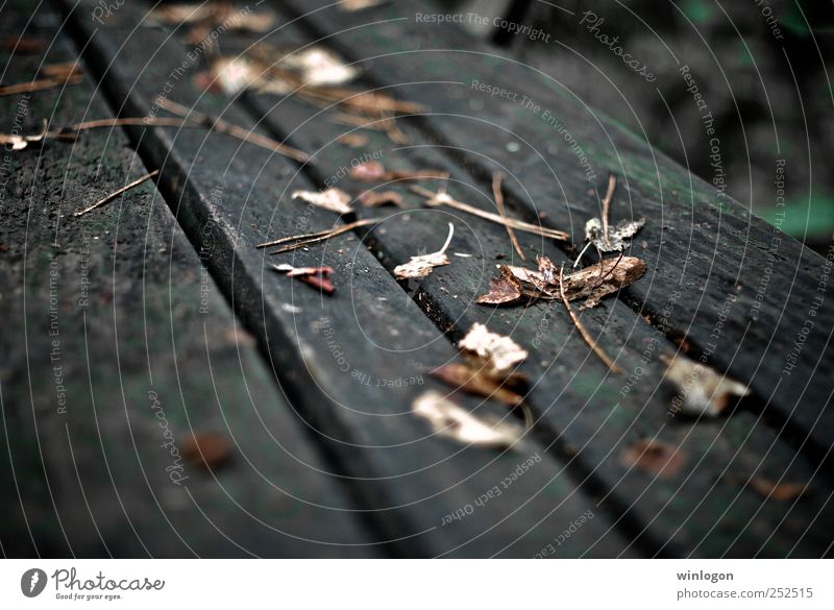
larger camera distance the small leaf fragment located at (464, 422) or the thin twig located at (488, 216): The thin twig
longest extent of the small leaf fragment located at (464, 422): 3 cm
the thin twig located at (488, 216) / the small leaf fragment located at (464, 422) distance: 12 cm
